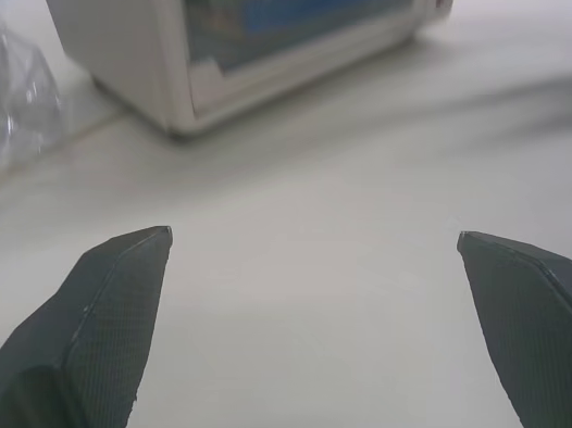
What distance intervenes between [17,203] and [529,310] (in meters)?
0.271

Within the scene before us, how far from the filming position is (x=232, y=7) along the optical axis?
257 mm

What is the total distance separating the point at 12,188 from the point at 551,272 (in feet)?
0.945

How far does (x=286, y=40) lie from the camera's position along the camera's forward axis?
0.295 metres

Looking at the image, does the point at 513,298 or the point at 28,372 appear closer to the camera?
the point at 28,372

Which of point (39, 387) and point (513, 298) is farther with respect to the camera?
point (513, 298)

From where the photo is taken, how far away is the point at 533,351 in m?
0.072

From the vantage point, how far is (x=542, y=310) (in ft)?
0.232

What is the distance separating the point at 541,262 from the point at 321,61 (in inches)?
11.11

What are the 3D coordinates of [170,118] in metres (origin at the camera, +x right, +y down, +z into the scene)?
(-0.073, -0.060, 0.271)

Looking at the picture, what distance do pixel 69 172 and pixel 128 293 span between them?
0.764 feet

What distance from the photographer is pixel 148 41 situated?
0.249 metres

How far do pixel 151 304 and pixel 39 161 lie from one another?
242 millimetres

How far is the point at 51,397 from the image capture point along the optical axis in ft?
0.188

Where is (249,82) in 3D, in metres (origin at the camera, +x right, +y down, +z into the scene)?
(-0.024, -0.089, 0.288)

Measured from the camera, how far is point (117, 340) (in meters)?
0.070

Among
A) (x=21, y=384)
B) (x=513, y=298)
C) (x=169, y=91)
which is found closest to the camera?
(x=21, y=384)

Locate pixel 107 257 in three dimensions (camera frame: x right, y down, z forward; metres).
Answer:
(-0.031, 0.008, 0.074)

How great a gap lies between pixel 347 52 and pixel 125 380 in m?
0.320

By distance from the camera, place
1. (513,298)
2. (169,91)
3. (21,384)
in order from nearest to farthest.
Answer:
(21,384) → (513,298) → (169,91)

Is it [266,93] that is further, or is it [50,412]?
[266,93]

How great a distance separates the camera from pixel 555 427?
2.60 inches

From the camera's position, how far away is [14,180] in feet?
0.878
